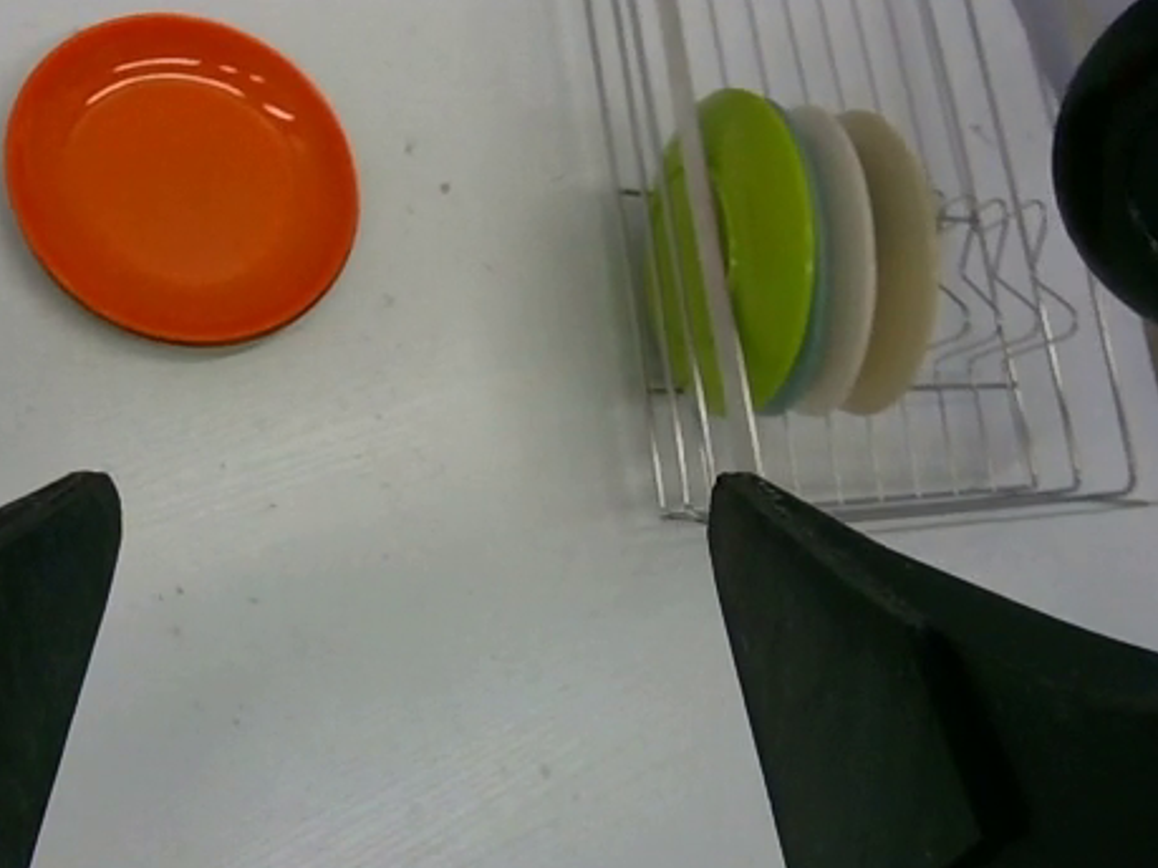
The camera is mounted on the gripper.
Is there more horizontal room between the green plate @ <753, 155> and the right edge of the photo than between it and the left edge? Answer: no
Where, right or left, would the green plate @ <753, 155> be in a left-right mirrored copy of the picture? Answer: left
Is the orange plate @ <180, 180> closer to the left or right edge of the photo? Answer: left
